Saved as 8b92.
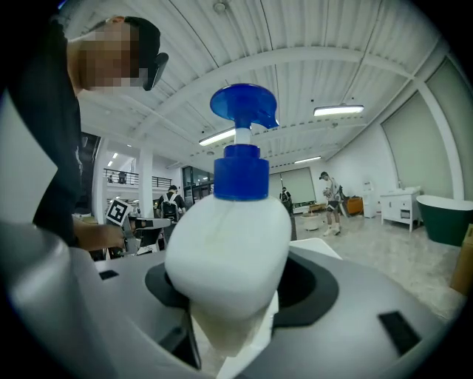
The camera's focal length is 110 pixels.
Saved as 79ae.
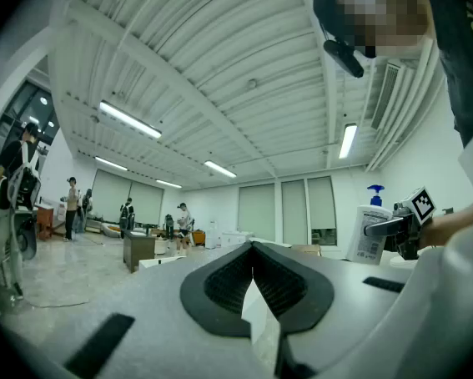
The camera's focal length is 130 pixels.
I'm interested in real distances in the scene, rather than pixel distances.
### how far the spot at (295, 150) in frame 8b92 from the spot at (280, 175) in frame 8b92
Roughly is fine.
They're about 1.9 meters apart.

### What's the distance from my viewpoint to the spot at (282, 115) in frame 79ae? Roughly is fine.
The depth is 1.8 meters.

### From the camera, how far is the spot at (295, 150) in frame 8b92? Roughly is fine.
Roughly 4.1 meters from the viewpoint.

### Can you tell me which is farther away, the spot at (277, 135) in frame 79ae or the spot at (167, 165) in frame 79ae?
The spot at (167, 165) in frame 79ae, I'd say.

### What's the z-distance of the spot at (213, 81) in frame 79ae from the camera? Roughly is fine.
1.3 meters.

